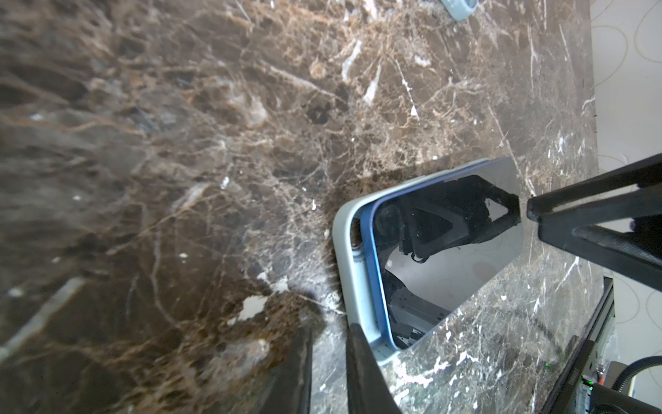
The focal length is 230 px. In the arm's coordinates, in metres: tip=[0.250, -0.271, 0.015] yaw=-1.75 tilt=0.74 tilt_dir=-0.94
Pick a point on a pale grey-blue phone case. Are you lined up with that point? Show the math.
Pale grey-blue phone case: pixel (345, 258)
Where the gripper would land if lowered vertically: (315, 332)
Gap right in the picture ~ 0.010 m
Gap up in the picture ~ 0.030 m
Picture right, in the arm's axes = (cos(yaw), sin(yaw)) = (cos(-1.75), sin(-1.75)) = (-0.178, -0.984)
Picture up, in the arm's axes = (-sin(yaw), cos(yaw)) = (0.984, -0.178)
Move = gap right * picture right + gap up * picture up = 0.010 * (-0.178, -0.984) + 0.030 * (0.984, -0.178) = (0.028, -0.015) m
New position = tip + move = (0.250, -0.271) + (0.028, -0.015) = (0.278, -0.286) m
Length of the move = sqrt(0.028**2 + (-0.015)**2) = 0.032 m
Lined up (within 0.02 m)? 0.032 >= 0.02, so no
